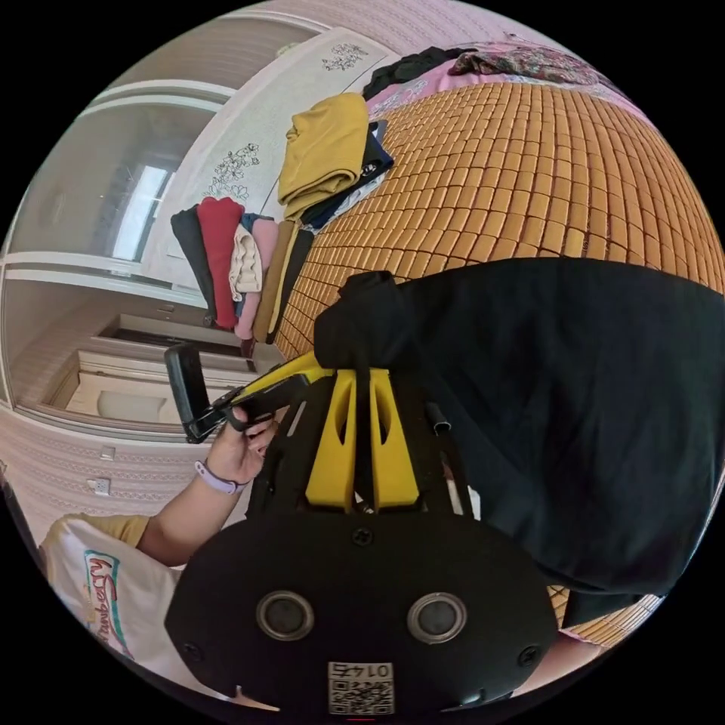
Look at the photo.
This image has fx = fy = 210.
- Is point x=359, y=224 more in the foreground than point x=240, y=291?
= yes
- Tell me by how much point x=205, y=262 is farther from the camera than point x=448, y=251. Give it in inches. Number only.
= 5.6
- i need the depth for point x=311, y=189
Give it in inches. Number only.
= 11.6
